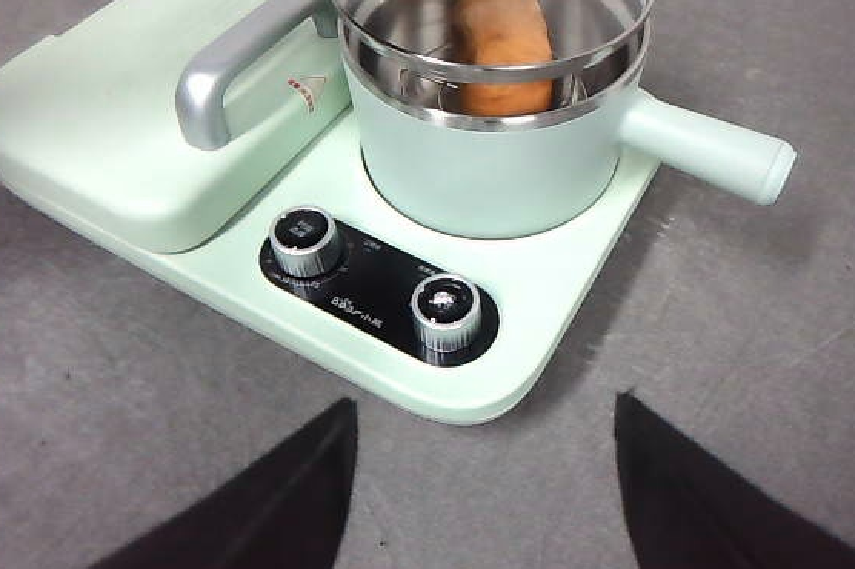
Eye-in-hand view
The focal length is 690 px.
Given the gripper's current pointing direction, how far ahead of the fingertips is the orange-brown potato at [500, 45]? Reply in plain English.
The orange-brown potato at [500, 45] is 25.5 centimetres ahead.

Determine if the end effector, advanced 8.7 centimetres along its pointing direction, would still be short of the steamer at [488, 148]. (Y/N)
Y

Looking at the image, how far left or right of the fingertips is the orange-brown potato at [500, 45]? Reply in plain English.
Roughly 0.8 centimetres right.

